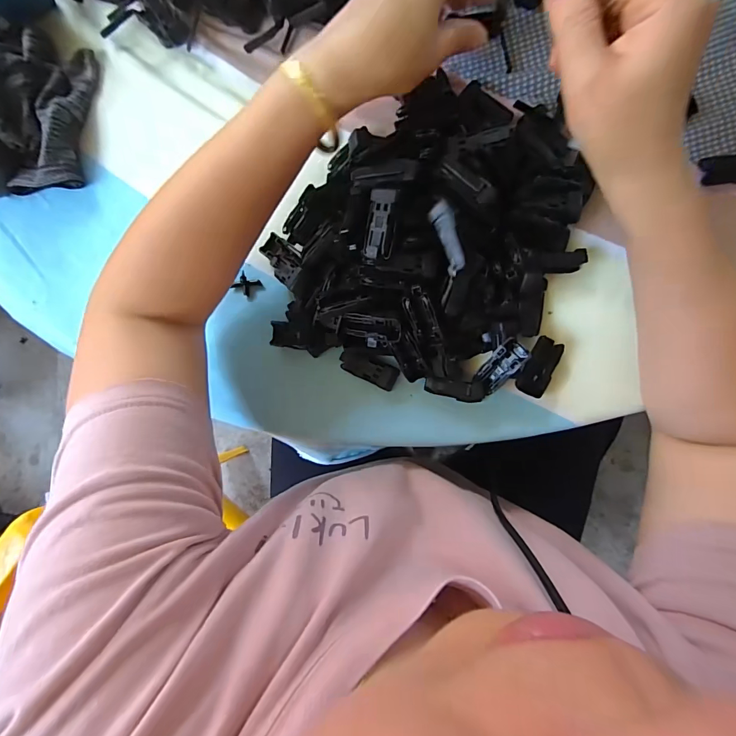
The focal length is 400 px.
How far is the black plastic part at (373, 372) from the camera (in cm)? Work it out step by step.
Opposite edges: (341, 353), (396, 381)
Actual size ~ 5.0 cm
Apparent size = sqrt((396 - 341)**2 + (381 - 353)**2) = 62 px
Distance = focal length * actual size / apparent size = 400 * 5.0 / 62 = 32.3 cm
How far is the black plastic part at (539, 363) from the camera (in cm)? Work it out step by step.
Opposite edges: (552, 339), (525, 394)
Actual size ~ 4.8 cm
Apparent size = sqrt((552 - 525)**2 + (394 - 339)**2) = 61 px
Distance = focal length * actual size / apparent size = 400 * 4.8 / 61 = 31.5 cm
